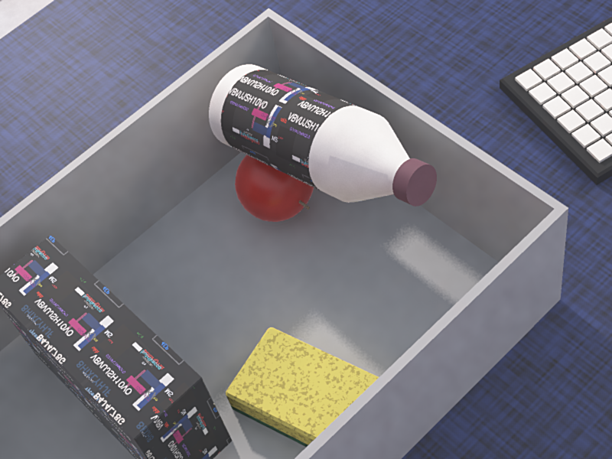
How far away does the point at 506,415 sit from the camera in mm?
814

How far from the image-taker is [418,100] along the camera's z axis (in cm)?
99.0

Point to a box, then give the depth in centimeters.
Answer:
(110,358), 76.3 centimeters

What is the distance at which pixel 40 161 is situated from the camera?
3.315ft

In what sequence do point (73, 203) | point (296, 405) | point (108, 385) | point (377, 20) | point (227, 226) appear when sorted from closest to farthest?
point (108, 385) < point (296, 405) < point (73, 203) < point (227, 226) < point (377, 20)

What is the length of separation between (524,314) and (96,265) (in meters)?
0.35

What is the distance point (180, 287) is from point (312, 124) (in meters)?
0.20

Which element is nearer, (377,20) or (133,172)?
(133,172)

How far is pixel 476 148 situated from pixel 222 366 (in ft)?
0.83

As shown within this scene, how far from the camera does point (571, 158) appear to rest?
3.047ft

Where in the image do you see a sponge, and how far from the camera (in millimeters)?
(295, 387), 818 millimeters

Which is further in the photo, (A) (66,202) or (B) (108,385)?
(A) (66,202)

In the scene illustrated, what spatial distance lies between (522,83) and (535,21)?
91mm

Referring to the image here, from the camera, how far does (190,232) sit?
940 millimetres

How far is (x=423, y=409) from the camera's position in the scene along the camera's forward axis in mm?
782

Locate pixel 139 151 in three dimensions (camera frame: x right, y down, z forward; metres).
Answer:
(-0.129, -0.061, 0.884)

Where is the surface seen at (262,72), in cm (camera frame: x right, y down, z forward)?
(-3.3, -11.9, 86.4)

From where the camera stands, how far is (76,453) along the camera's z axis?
841mm

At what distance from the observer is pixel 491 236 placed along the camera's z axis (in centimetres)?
86.3
